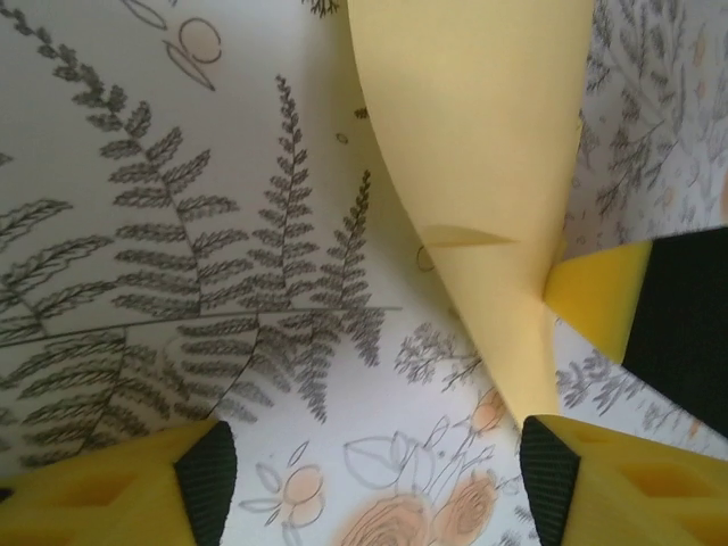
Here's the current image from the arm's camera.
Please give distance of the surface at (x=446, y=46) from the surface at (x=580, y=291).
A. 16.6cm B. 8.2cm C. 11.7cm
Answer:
B
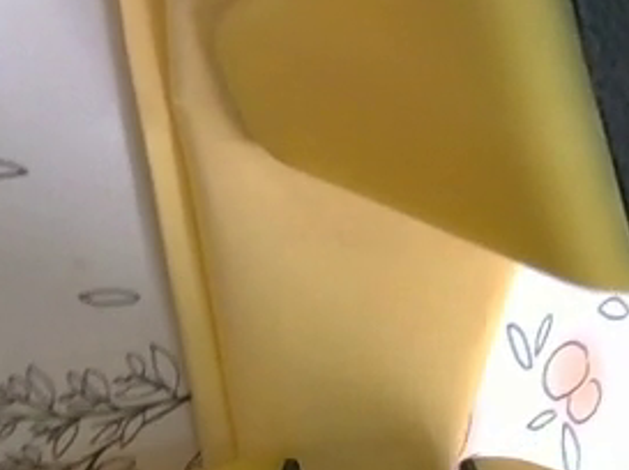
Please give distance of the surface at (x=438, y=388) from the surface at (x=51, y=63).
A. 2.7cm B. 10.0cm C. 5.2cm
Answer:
C
